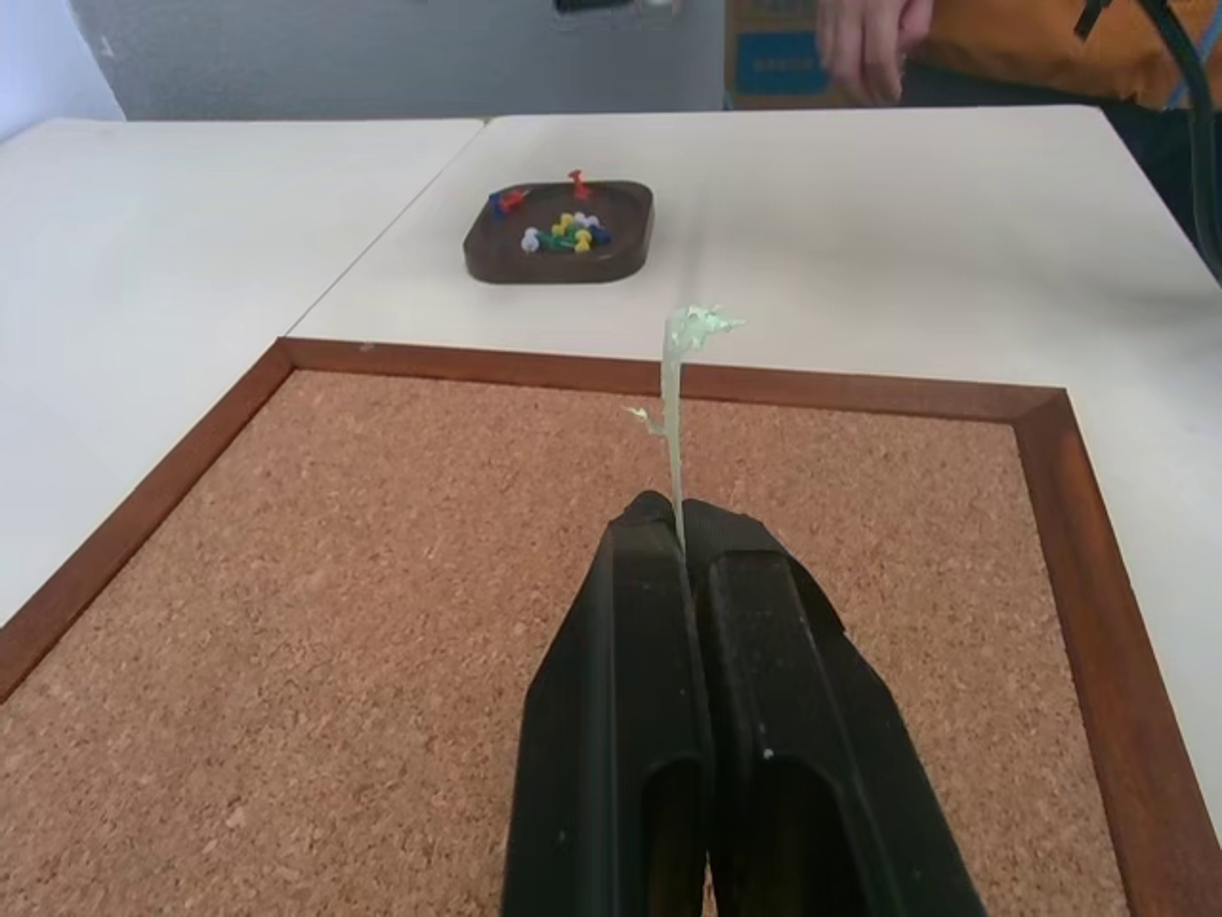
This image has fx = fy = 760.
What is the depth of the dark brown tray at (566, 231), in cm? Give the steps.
Real span ≈ 9.3 cm
Opposite edges: (468, 234), (649, 230)
Span in pixels = sqrt((649 - 468)^2 + (234 - 230)^2) = 181 px
Depth = focal length * real span / span in pixels = 760 * 9.3 / 181 = 39.0 cm
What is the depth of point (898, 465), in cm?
22.9
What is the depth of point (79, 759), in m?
0.18
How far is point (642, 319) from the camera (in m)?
0.33
